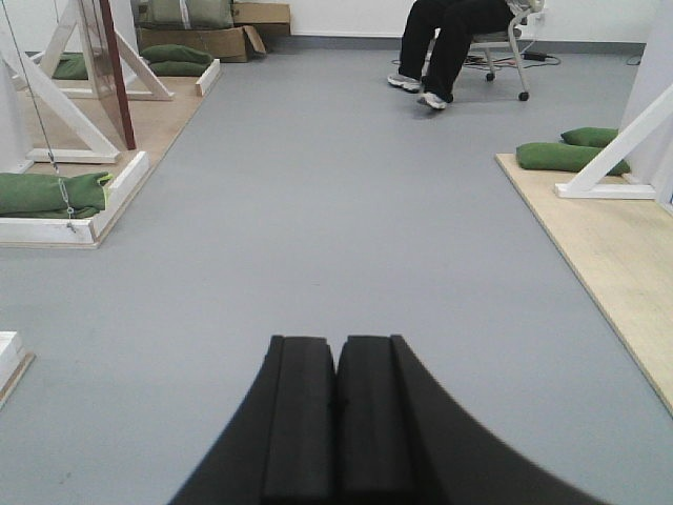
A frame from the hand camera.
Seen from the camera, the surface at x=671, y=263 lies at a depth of 1.73 m.
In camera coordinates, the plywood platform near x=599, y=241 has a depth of 1.84 m.
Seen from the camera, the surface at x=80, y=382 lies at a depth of 1.26 m.
